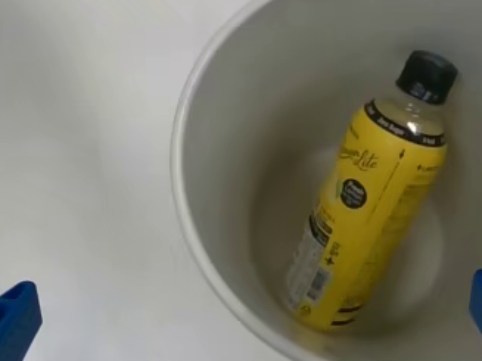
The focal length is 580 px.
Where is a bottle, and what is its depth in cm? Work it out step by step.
Pixel: (385, 165)
Opposite edges: (331, 169), (416, 211)
Size in the image = √((416 - 331)² + (211 - 169)²) = 95 px
Real size ≈ 5.9 cm
Depth = focal length · real size / size in the image = 580 · 5.9 / 95 = 36.0 cm
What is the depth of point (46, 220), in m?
0.501
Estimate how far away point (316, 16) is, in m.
0.329
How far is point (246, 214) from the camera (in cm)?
45.0
